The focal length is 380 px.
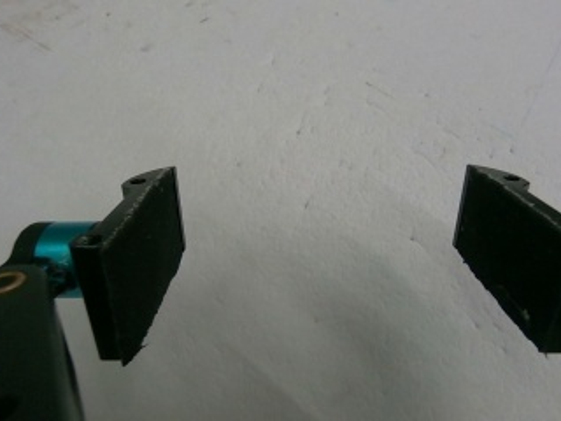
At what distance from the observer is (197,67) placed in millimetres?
164

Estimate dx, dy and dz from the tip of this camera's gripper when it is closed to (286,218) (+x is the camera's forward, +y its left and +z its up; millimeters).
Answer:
(17, 9, 4)

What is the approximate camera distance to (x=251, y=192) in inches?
5.25

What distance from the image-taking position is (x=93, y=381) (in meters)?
0.099

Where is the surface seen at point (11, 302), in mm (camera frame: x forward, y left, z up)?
(59, 42, -14)

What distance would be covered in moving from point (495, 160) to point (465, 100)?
1.31 inches

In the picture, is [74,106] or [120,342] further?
[74,106]

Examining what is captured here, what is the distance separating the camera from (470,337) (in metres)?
0.111

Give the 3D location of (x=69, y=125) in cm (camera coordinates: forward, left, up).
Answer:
(14.3, 7.9, 3.2)

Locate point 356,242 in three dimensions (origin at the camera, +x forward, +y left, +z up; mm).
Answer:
(126, -25, -11)

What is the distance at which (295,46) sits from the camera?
0.176 meters

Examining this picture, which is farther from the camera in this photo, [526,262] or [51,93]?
[51,93]

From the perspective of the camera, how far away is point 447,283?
0.120m

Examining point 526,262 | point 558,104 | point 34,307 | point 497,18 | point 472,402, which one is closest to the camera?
point 34,307

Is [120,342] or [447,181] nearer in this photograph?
[120,342]

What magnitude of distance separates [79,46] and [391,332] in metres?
0.170

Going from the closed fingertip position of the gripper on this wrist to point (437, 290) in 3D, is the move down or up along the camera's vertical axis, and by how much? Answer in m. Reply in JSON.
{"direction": "down", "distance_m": 0.019}

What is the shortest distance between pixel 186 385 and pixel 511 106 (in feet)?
0.556

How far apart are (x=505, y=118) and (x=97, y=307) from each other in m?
0.169

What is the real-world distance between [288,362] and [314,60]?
0.424ft

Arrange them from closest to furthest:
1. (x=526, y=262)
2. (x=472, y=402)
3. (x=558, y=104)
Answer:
(x=526, y=262) → (x=472, y=402) → (x=558, y=104)

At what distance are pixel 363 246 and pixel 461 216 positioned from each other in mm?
34

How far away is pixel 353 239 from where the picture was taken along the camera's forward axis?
126 millimetres

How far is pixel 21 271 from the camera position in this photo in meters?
0.066

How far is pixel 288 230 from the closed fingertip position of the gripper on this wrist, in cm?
1.7

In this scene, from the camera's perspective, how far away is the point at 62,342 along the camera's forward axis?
55mm

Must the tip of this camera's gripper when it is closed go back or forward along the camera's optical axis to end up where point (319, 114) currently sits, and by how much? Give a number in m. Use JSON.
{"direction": "forward", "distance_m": 0.042}
